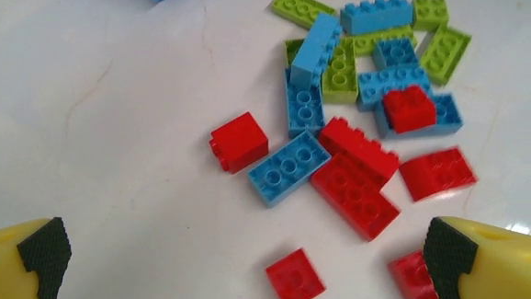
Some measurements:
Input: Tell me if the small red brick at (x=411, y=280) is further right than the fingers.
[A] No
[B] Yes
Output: B
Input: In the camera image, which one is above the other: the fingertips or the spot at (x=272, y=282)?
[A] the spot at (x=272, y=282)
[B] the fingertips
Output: B
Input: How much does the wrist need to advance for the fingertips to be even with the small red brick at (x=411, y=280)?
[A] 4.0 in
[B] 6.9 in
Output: A
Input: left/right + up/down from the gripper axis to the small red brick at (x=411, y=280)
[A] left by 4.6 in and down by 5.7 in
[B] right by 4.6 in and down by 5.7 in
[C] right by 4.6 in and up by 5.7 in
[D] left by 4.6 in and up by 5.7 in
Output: B
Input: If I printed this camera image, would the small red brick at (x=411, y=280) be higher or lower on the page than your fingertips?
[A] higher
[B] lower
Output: B
